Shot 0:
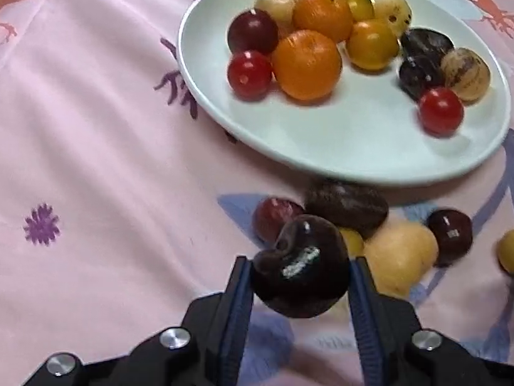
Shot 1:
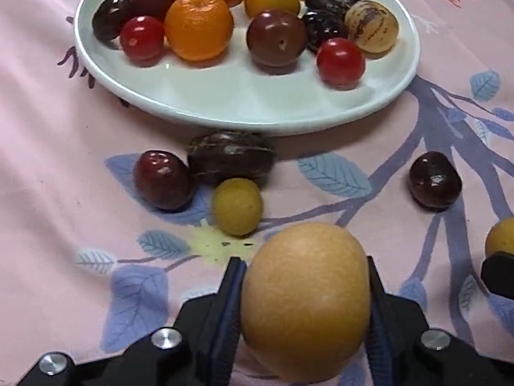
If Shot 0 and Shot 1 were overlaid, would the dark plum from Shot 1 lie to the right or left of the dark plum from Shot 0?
Right
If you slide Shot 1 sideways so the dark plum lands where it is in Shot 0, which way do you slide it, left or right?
Left
